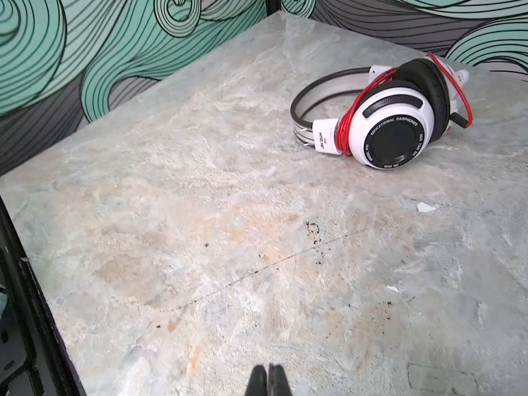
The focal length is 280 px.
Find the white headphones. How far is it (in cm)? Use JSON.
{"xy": [402, 112], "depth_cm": 30.8}
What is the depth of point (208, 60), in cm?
61.9
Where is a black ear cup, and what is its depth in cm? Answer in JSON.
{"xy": [418, 72], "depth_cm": 33.5}
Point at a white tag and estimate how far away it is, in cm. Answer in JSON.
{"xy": [325, 125], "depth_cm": 36.0}
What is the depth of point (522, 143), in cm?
37.6
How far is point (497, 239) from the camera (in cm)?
30.7
